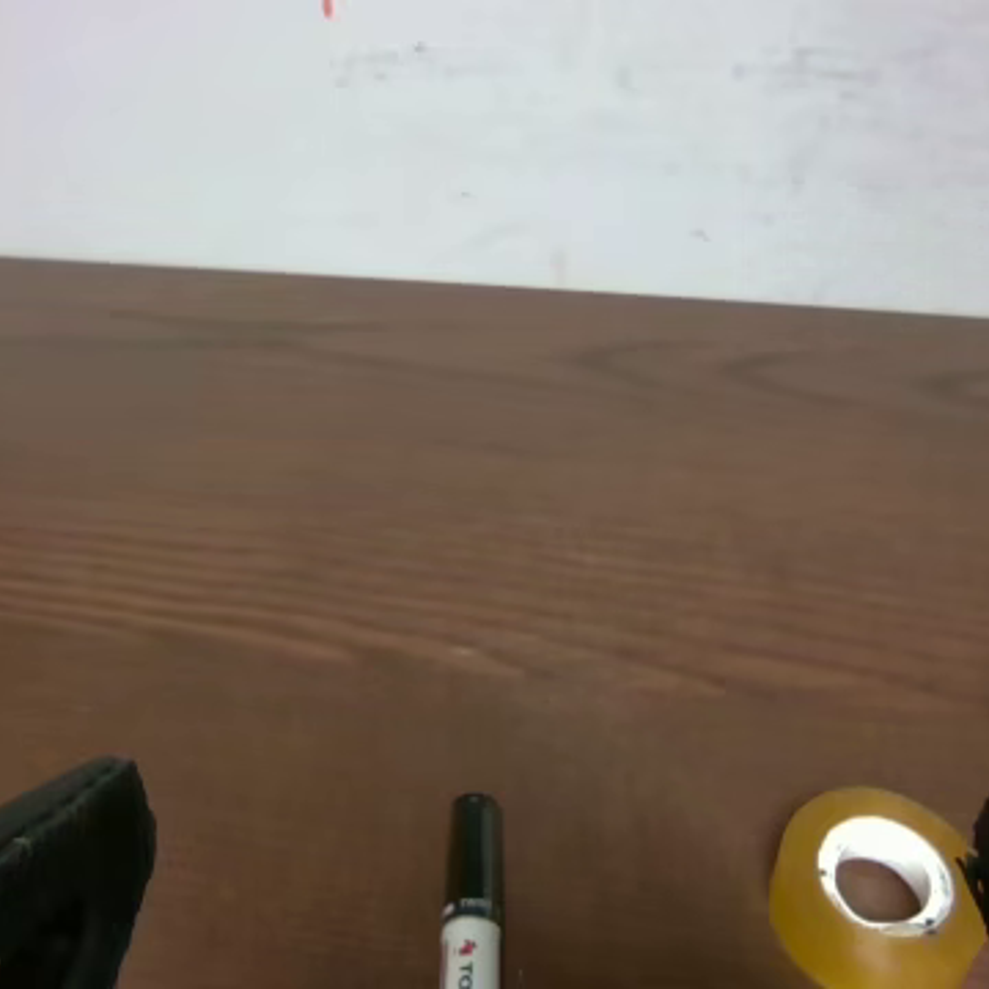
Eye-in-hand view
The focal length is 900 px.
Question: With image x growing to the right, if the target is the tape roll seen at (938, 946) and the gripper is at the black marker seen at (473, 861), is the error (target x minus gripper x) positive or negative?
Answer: Positive

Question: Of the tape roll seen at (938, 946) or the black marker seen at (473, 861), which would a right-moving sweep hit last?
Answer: The tape roll

